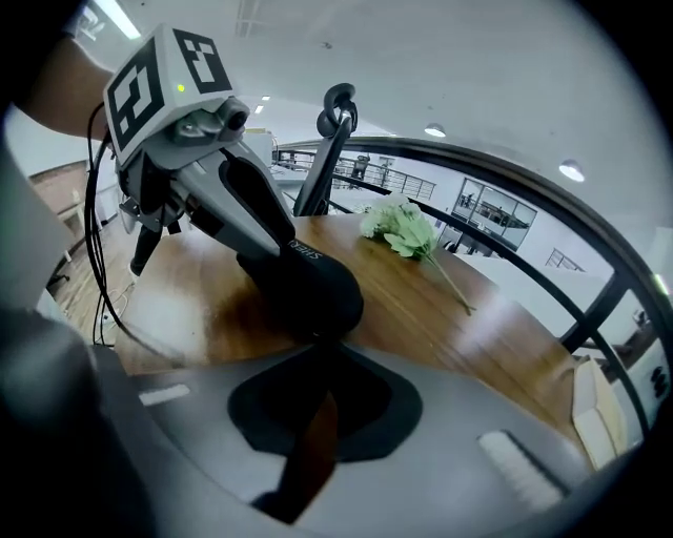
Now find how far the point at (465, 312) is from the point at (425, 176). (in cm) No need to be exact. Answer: 615 cm.
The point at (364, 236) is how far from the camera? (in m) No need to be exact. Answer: 0.33 m.
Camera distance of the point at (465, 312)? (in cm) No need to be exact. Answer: 19 cm.
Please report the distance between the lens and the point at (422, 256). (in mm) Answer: 283 mm.
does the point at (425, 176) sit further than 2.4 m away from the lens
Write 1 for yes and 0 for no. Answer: 1
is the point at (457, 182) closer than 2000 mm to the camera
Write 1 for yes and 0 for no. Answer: 0
